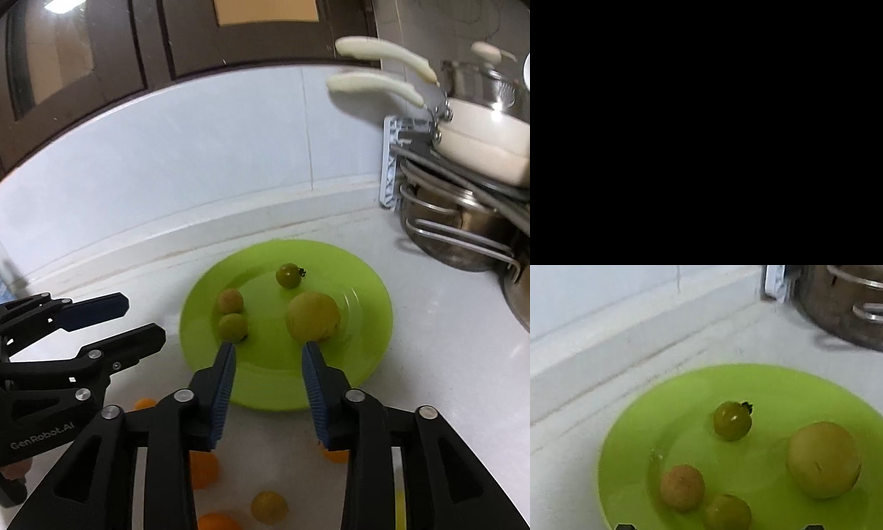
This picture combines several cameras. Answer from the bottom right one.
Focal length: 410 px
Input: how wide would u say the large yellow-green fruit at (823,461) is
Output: 4.8 cm
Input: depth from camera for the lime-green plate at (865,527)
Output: 24.4 cm
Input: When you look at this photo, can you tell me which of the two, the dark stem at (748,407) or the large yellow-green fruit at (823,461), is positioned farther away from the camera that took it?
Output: the dark stem
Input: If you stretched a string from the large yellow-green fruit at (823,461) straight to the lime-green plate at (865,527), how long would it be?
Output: 5.3 cm
